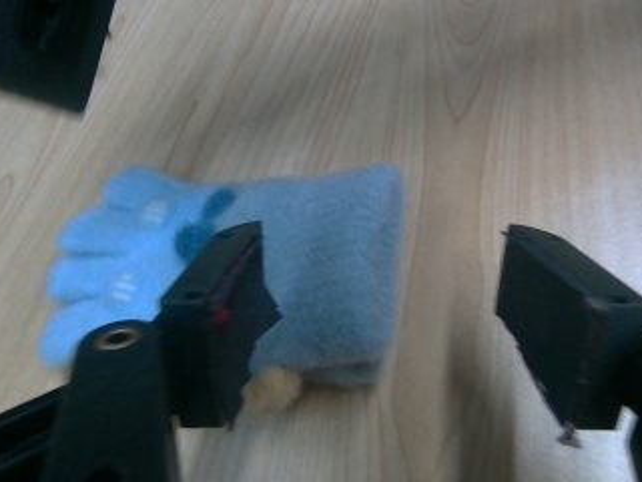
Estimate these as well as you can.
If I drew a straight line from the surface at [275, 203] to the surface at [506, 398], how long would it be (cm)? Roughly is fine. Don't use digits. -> nine centimetres
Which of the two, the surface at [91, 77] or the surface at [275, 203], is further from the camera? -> the surface at [275, 203]
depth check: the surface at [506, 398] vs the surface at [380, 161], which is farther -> the surface at [380, 161]
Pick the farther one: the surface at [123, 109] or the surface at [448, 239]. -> the surface at [123, 109]
